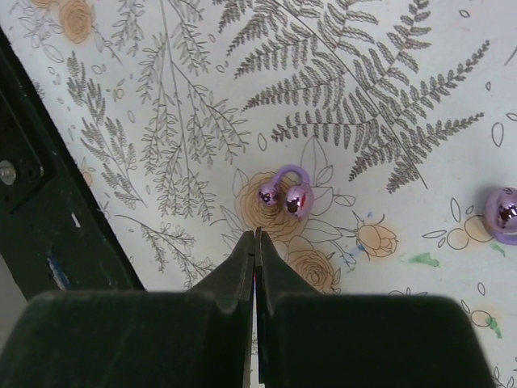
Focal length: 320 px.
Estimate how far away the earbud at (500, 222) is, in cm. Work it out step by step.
Actual span ≈ 2.3 cm
Opposite edges: (500, 188), (500, 242)
Apparent span = 242 - 188 = 54 px
Distance from the camera = focal length × actual span / apparent span = 320 × 2.3 / 54 = 13.6 cm
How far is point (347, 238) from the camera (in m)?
0.162
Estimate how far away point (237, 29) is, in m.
0.165
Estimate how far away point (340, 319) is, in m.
0.032
